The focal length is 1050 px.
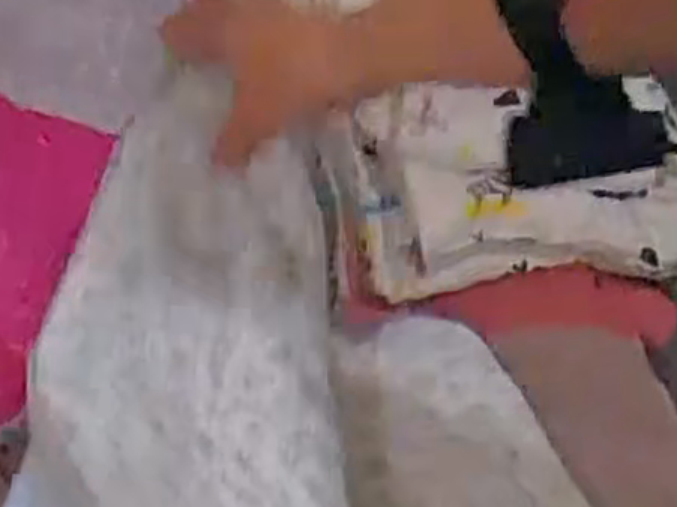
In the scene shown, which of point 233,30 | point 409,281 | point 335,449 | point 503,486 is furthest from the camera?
point 409,281

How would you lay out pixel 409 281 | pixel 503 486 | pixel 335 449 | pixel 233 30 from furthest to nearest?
pixel 409 281
pixel 503 486
pixel 335 449
pixel 233 30

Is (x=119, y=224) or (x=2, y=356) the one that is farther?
(x=2, y=356)

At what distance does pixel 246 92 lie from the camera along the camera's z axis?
594 millimetres

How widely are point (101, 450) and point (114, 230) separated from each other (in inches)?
4.85

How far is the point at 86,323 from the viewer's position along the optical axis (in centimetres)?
59.4

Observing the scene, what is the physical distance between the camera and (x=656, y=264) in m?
0.97

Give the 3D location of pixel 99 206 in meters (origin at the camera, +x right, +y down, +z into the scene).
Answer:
(-0.134, -0.028, 0.608)

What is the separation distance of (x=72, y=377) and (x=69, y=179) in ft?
0.90

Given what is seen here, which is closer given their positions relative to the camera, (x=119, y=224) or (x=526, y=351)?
(x=119, y=224)

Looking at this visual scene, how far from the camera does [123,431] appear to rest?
59.7 cm

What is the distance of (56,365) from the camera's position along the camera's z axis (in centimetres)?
57.8

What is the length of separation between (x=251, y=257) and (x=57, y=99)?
9.40 inches

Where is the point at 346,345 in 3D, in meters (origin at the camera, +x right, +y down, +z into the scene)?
(0.007, 0.071, 0.820)

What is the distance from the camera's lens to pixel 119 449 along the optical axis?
591mm

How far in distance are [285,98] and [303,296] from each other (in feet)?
0.48

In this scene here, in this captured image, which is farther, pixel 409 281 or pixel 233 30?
pixel 409 281

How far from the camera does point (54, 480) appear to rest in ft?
1.80

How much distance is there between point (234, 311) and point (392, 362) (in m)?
0.19

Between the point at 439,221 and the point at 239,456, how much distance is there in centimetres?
30.5

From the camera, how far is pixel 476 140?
853mm

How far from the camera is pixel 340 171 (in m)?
0.89

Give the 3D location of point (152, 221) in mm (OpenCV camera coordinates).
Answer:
(-109, -20, 631)
